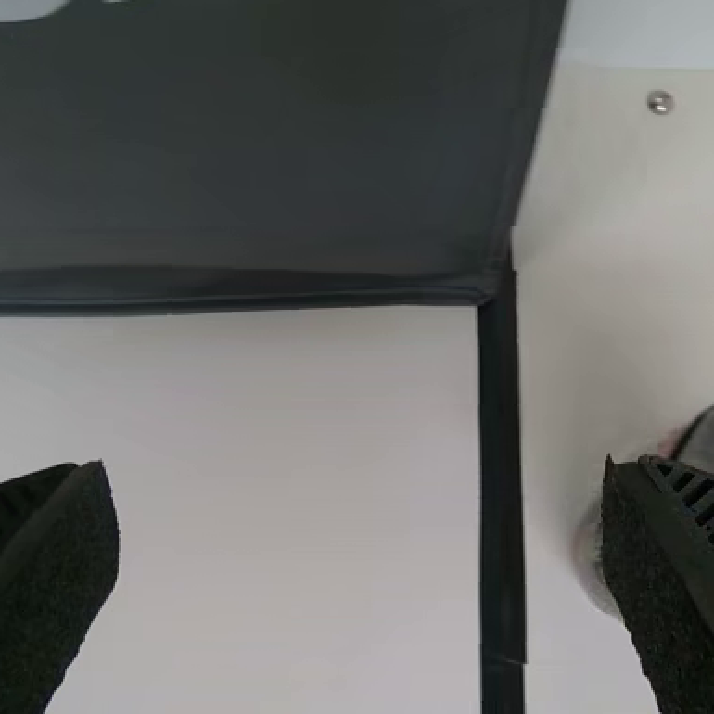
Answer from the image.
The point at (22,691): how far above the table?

It's 22.6 cm up.

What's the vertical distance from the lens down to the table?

The camera is at 31.7 cm.

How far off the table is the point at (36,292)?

It's 1.8 cm up.

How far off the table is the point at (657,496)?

It's 21.5 cm up.

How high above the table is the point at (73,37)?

Its height is 17.5 cm.

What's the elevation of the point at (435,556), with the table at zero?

Its height is 0.0 cm.

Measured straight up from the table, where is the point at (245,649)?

Its height is 0.0 cm.

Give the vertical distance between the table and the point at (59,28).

It's 17.8 cm up.

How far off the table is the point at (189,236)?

Its height is 6.8 cm.

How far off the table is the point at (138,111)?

Its height is 14.6 cm.

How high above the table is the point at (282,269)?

Its height is 3.6 cm.

